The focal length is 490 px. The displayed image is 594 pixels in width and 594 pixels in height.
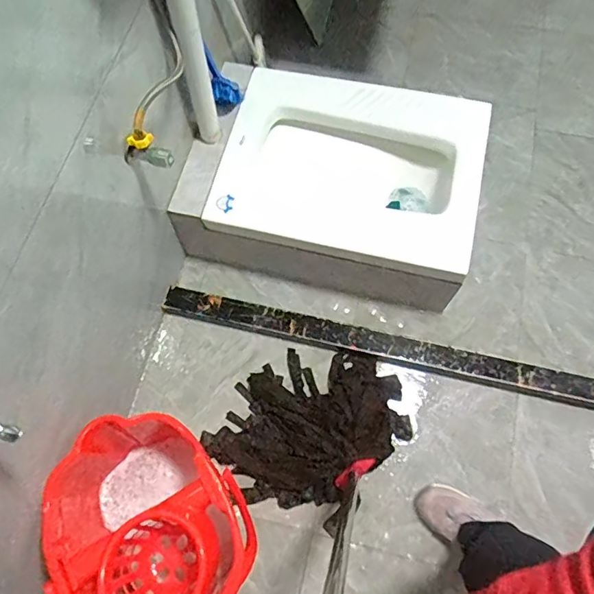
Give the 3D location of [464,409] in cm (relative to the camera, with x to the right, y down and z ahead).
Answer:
(38.7, 25.9, 113.9)

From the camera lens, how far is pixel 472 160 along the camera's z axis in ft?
3.80

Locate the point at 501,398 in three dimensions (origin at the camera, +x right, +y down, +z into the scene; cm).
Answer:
(47.1, 23.5, 113.9)

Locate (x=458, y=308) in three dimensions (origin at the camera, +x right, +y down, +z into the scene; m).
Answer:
(0.401, 0.028, 1.224)

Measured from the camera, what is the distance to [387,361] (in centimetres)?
115.7

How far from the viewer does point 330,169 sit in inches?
51.89

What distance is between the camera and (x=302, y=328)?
1.19m

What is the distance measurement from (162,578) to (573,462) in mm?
894

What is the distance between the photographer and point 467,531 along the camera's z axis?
985mm

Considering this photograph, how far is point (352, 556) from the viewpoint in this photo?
3.412 ft

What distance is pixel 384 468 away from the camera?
3.548 feet

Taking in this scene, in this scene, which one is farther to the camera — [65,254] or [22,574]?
[22,574]

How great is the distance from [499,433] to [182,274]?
86.3 centimetres

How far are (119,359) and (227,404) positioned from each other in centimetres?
26.5

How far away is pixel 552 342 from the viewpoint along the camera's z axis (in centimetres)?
119.9

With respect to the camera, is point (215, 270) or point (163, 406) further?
point (215, 270)

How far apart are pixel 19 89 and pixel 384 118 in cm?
83.9

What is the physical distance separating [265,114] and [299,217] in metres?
0.28

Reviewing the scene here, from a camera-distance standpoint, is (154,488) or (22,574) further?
(154,488)

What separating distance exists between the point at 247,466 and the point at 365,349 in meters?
0.38

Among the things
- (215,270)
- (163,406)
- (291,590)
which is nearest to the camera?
(291,590)

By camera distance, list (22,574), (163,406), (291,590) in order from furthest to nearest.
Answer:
(163,406) → (291,590) → (22,574)

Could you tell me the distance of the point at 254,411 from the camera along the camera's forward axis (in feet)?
3.76
